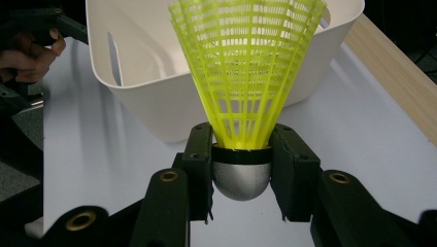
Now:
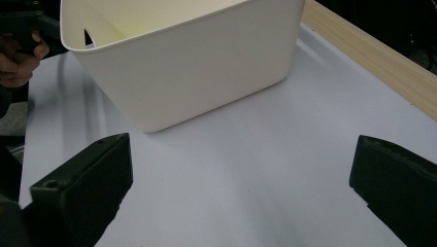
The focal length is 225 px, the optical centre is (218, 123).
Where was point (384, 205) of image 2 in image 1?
on the gripper
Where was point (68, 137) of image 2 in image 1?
[86, 136]
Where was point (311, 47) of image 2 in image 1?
[338, 61]
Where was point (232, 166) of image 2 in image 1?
hidden
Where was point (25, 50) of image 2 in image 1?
[42, 45]
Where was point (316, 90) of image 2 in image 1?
[338, 112]
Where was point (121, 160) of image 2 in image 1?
on the gripper
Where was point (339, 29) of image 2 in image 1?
[369, 38]
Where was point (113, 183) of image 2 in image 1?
on the gripper
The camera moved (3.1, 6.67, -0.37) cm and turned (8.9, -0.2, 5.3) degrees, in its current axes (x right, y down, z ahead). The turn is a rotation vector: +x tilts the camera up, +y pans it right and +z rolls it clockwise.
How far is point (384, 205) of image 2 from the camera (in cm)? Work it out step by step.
Match in image 1: it moves with the camera, so can't triangulate
Depth: about 7.4 cm
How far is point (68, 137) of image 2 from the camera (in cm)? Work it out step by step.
Match in image 1: (86, 136)
Lens distortion: small
With the camera's turn undone = (86, 136) rotated by (-8.9, 0.2, -5.3) degrees = (87, 184)
Parallax in y = 184 - 137 = 47 px
Pixels from centre = 184 - 123 = 61 px
Depth = (focal length * move down - pixels from centre * move ahead) / parallax = (225 * 6.67 - 61 * (-0.37)) / 47 = (1500.75 - (-22.57)) / 47 = 1523.32 / 47 = 32.4 cm
